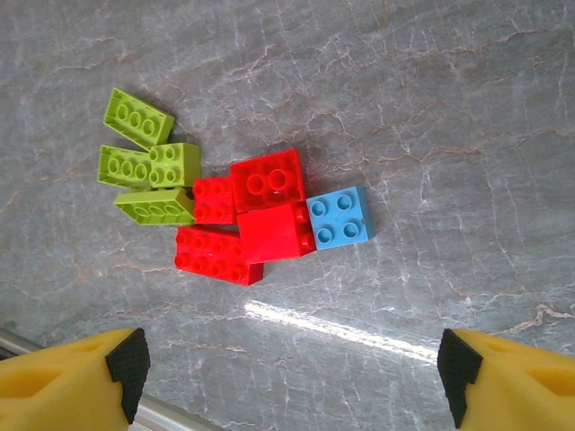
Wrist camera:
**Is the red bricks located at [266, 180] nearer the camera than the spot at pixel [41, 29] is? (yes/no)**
Yes.

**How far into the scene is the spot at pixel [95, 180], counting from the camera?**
Looks like 32.0cm.

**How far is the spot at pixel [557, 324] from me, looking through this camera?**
About 17.6cm from the camera.

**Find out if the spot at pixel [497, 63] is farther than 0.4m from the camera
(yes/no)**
No.

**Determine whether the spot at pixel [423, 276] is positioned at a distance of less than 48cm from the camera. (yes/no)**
Yes.

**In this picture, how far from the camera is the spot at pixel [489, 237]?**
Somewhere near 18.7cm.

